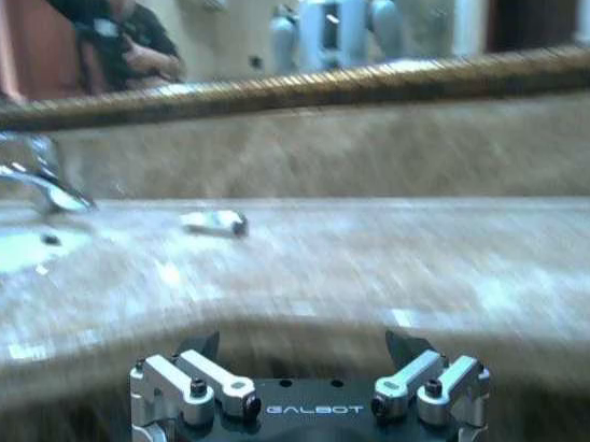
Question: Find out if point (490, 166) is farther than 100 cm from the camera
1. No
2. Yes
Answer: 1.

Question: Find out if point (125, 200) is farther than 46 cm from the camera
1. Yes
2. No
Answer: 1.

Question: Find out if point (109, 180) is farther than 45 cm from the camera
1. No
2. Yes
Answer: 2.

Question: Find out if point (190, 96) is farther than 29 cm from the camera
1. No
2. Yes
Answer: 2.

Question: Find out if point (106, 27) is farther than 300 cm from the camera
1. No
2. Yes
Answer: 1.

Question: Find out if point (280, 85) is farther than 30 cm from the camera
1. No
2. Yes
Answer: 2.

